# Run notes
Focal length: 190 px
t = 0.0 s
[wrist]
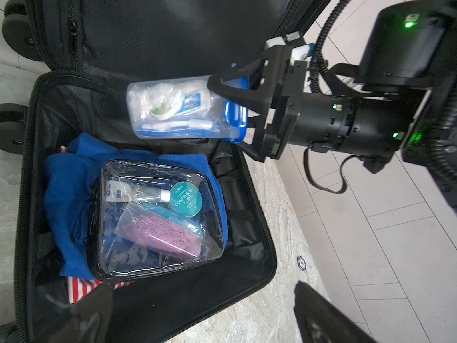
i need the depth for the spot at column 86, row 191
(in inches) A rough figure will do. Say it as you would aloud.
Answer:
Nine inches
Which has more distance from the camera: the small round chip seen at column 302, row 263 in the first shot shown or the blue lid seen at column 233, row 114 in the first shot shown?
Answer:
The small round chip
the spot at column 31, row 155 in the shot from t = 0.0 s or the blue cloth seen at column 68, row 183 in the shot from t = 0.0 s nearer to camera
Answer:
The spot at column 31, row 155 in the shot from t = 0.0 s
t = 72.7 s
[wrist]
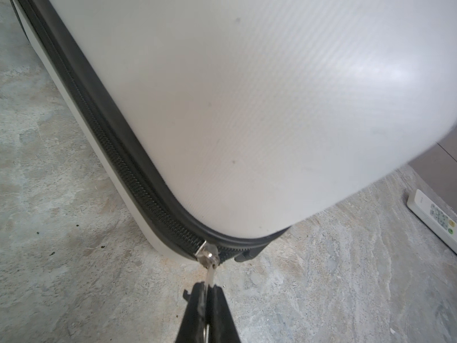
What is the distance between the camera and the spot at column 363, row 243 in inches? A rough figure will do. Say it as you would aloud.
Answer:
Thirteen inches
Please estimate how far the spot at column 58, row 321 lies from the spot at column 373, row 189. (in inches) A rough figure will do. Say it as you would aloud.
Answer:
Twenty inches
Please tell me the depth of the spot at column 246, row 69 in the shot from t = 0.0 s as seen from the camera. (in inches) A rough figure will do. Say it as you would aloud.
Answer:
Eight inches
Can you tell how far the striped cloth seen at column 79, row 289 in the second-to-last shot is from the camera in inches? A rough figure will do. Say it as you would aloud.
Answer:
Seven inches
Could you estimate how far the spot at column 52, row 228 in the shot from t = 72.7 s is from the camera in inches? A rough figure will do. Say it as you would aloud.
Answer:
Six inches
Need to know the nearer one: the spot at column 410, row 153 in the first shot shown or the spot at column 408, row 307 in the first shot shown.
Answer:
The spot at column 410, row 153 in the first shot shown
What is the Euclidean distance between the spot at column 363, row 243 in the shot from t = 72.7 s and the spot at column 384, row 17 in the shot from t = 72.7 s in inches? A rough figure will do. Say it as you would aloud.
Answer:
Fourteen inches
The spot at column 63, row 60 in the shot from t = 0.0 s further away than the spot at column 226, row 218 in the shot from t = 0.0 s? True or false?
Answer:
False
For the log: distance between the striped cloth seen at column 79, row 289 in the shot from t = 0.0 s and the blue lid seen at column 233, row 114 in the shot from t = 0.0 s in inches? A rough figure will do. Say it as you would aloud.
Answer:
Nine inches
